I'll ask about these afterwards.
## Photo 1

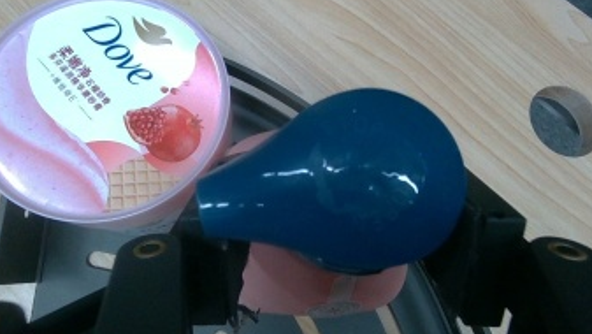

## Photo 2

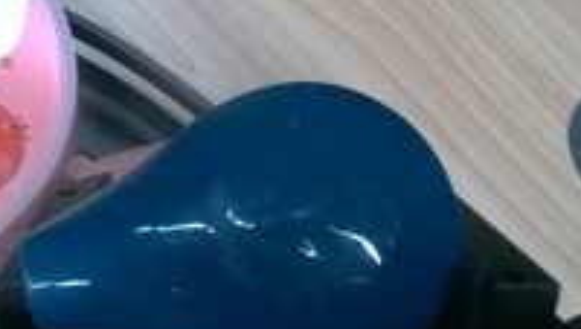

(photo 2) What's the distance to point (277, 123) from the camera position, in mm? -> around 77 millimetres
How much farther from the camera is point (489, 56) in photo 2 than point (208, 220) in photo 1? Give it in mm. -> 193 millimetres
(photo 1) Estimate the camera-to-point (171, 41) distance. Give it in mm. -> around 152 millimetres
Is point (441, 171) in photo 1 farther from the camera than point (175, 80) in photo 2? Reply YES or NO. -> NO
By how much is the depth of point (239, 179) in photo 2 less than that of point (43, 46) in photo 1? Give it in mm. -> 73 millimetres
